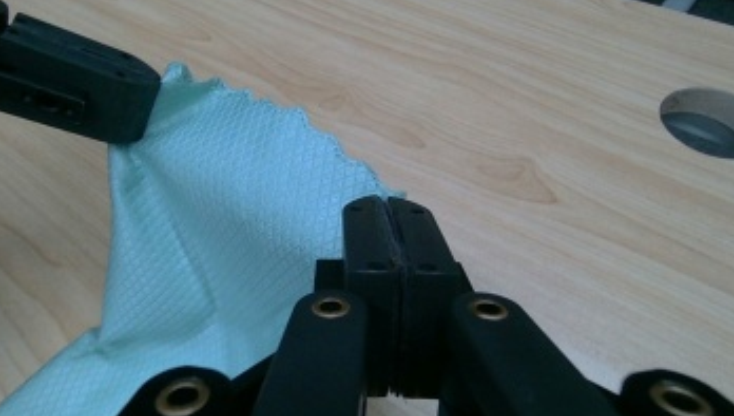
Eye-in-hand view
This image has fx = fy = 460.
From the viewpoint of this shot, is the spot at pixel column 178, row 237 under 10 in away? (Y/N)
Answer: Y.
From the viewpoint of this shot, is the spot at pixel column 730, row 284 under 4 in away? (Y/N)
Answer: N.
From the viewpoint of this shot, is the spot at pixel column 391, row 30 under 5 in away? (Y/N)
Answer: N.
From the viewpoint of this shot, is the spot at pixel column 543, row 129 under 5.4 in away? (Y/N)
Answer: N.
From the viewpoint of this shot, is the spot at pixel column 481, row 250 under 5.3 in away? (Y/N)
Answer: N.
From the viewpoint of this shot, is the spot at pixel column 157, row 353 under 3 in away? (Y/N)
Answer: N.
